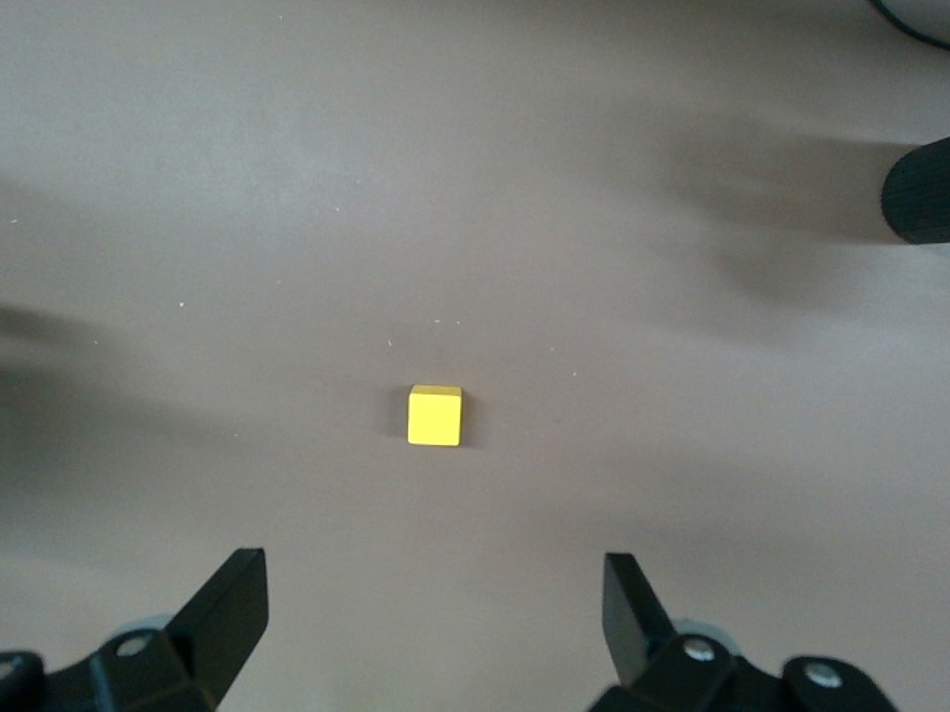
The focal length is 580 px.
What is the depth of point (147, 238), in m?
0.58
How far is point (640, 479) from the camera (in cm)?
60.9
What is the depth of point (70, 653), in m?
0.65
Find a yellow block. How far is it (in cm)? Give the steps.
Pixel: (434, 414)
Edges: (433, 445), (436, 385)
Span in the image = sqrt((436 - 433)^2 + (445 - 385)^2) = 60 px
Real span ≈ 5.9 cm
Depth = focal length * real span / span in the image = 580 * 5.9 / 60 = 57.0 cm
